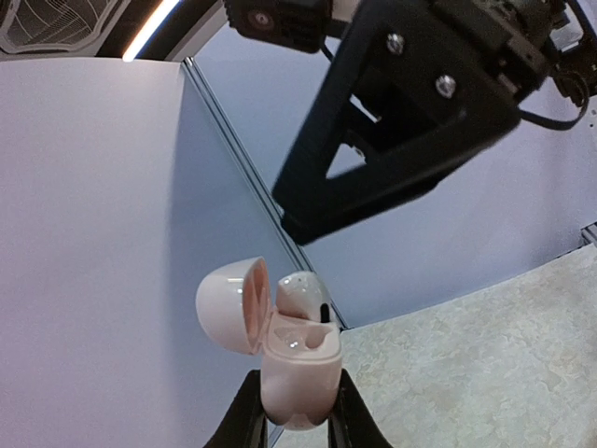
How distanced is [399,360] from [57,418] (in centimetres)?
63.2

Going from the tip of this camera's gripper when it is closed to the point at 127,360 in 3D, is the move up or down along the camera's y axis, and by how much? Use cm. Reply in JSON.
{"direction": "down", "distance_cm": 18.0}

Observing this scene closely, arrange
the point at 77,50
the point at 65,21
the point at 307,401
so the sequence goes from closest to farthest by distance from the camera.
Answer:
the point at 307,401 < the point at 65,21 < the point at 77,50

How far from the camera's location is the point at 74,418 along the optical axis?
1.065 feet

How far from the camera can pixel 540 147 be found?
0.553 m

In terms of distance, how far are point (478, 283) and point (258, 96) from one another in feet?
2.510

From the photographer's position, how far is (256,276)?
0.278ft

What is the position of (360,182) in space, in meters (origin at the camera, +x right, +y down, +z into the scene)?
(0.019, -0.010, 0.089)

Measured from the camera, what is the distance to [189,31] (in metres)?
2.247

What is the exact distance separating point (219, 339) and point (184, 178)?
2.255 feet

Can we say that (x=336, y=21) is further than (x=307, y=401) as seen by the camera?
Yes

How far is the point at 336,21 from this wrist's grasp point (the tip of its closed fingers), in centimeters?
15.3

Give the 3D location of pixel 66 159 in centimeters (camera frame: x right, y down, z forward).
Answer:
(-42.3, -11.1, 47.6)

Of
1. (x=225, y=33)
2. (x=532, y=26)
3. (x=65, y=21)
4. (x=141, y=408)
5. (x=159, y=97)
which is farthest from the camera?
(x=65, y=21)

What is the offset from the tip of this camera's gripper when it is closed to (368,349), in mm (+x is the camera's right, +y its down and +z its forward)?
(175, 257, 608)

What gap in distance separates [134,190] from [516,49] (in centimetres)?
64.3

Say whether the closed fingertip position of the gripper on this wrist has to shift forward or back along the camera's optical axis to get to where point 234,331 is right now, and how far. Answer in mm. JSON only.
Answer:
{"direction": "back", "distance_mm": 24}

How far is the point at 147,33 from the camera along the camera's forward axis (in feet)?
6.204

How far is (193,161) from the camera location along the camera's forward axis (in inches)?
29.56

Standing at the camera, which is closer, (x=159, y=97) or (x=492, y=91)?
(x=492, y=91)

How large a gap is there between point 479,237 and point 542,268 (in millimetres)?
176

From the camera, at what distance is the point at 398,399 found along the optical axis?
1.598 ft

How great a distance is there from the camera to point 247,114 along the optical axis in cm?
85.2

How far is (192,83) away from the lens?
0.862m

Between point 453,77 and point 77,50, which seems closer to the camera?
point 453,77

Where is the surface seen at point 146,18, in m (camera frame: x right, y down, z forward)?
(-1.093, -1.480, 1.842)

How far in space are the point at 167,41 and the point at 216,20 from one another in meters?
0.453
